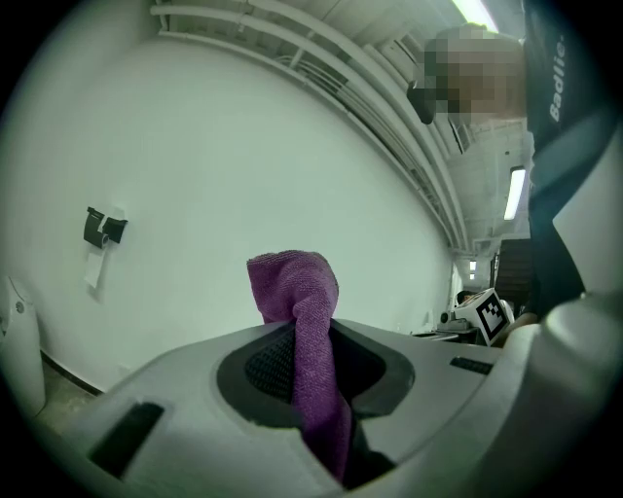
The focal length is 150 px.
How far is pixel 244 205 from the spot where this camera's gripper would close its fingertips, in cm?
69.7

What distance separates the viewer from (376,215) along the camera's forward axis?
1.199m

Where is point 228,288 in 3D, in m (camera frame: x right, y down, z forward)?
(-0.378, 0.184, 0.619)

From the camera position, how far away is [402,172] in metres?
1.415

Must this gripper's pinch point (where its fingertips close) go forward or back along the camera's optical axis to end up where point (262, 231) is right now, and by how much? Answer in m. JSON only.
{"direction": "forward", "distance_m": 0.601}

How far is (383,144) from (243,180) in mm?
1331

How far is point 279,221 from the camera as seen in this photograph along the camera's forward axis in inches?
29.89

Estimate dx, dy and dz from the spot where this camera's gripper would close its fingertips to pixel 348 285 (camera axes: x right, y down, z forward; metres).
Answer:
(0.259, 0.206, 0.893)

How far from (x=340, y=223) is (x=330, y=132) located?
0.735 meters

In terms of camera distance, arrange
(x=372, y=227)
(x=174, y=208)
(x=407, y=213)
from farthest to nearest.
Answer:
(x=407, y=213)
(x=372, y=227)
(x=174, y=208)

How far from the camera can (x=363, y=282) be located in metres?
1.091

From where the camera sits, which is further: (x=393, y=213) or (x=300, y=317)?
(x=393, y=213)

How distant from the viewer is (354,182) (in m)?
1.072

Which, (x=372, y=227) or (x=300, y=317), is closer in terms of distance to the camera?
(x=300, y=317)

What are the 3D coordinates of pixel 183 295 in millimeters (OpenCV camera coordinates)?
(-554, 204, 514)

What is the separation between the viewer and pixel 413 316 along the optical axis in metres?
1.662

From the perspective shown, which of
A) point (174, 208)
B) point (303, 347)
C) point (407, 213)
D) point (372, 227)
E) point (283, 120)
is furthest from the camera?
point (407, 213)

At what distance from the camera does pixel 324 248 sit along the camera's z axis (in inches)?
35.61

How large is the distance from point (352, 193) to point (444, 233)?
112.81 inches

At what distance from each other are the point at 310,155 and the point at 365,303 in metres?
1.172

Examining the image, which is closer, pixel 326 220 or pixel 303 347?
pixel 303 347

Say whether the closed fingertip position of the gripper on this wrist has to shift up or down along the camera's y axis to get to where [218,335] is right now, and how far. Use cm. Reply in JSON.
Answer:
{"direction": "down", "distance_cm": 35.8}

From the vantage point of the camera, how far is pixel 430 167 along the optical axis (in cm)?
123.0

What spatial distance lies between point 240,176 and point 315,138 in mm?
616

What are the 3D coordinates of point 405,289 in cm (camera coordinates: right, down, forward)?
(109.3, 46.7, 148.8)

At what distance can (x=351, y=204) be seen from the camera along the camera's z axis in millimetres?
1043

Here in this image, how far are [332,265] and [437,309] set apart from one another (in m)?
3.146
